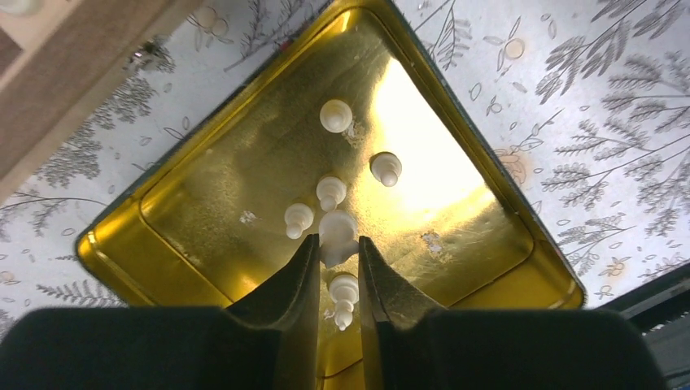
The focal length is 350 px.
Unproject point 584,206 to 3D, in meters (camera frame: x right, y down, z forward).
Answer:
(0.135, 0.005, 0.196)

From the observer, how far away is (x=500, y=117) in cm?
18.1

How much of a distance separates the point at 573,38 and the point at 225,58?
170 millimetres

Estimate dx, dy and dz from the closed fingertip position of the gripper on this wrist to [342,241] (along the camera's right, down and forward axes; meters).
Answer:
(0.000, 0.000, 0.006)

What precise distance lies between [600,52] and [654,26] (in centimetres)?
2.5

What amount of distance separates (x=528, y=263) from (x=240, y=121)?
0.587 feet

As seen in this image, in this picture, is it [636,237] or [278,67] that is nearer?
[278,67]

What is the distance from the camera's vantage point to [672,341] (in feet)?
0.743

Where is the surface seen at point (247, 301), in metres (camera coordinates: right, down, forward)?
(-0.023, 0.023, 0.079)

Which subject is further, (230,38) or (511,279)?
(511,279)

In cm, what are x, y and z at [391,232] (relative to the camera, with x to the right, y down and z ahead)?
(2.6, 2.0, 20.1)

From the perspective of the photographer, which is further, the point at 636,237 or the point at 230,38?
the point at 636,237

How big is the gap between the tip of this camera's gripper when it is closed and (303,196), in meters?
0.055

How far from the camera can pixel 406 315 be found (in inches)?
2.73

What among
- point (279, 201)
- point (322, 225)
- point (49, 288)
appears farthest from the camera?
point (49, 288)

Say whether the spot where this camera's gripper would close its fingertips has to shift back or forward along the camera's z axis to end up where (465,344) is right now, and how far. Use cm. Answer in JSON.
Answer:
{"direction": "back", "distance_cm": 11.8}

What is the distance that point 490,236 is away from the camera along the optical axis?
0.200m

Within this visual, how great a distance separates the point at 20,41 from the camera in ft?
0.494

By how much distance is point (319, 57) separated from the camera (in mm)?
169

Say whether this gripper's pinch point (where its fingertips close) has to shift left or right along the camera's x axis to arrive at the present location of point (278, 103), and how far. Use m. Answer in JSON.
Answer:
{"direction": "left", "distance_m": 0.032}

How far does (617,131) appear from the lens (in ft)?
0.595

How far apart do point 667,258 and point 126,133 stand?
12.59 inches

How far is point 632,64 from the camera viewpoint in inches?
6.69

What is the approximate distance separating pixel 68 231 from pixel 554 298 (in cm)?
27.6

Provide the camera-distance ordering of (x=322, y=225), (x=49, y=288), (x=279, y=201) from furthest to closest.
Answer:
1. (x=49, y=288)
2. (x=279, y=201)
3. (x=322, y=225)

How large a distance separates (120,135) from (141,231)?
0.177ft

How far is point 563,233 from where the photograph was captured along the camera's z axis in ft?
0.665
